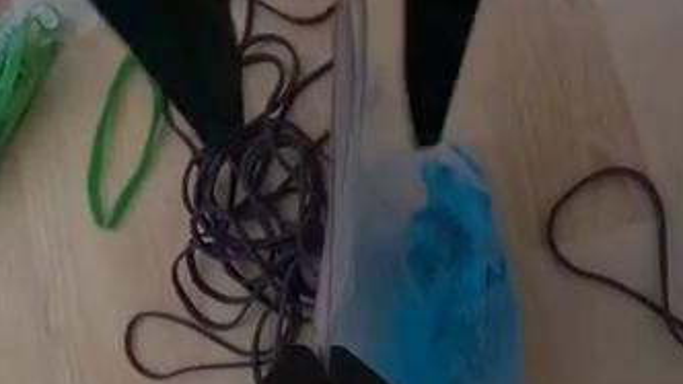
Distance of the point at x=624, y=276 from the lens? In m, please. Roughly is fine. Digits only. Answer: 0.23
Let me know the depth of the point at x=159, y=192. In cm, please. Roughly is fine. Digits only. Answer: 29
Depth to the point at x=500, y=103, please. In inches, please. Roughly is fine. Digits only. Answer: 10
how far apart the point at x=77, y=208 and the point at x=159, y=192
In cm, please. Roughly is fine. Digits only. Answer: 5
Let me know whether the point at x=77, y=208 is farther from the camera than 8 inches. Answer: Yes.
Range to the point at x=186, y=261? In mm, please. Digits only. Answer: 279
